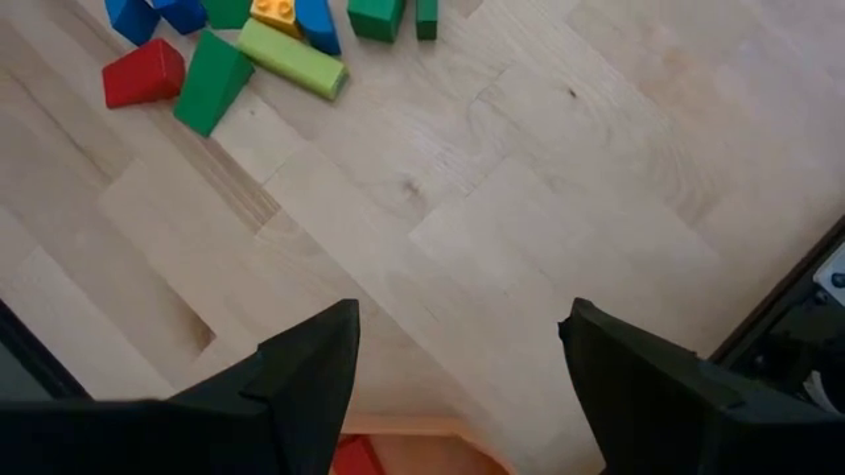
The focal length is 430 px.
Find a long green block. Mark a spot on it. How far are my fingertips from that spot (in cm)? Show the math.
Where the fingertips would meet: pixel (466, 313), depth ~ 10.9 cm
Long green block: pixel (300, 63), depth ~ 28.8 cm
Ahead = object depth - fingertip depth = 28.8 - 10.9 = 17.9 cm
Right of the fingertips ~ -9.5 cm
Down from the fingertips ~ -13.8 cm
Straight-line distance = sqrt(ahead**2 + right**2 + down**2) = sqrt(17.9**2 + (-9.5)**2 + (-13.8)**2) = 24.5 cm
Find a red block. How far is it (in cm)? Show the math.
Location: (145, 77)
Edges: (103, 78), (184, 64)
Span in the image = sqrt((184 - 103)**2 + (78 - 64)**2) = 82 px
Actual span ~ 6.0 cm
Depth = focal length * actual span / span in the image = 430 * 6.0 / 82 = 31.5 cm
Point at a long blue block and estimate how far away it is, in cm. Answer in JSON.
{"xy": [136, 20], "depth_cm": 29.1}
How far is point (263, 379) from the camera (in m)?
0.063
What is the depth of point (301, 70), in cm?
28.8
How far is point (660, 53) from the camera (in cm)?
29.9
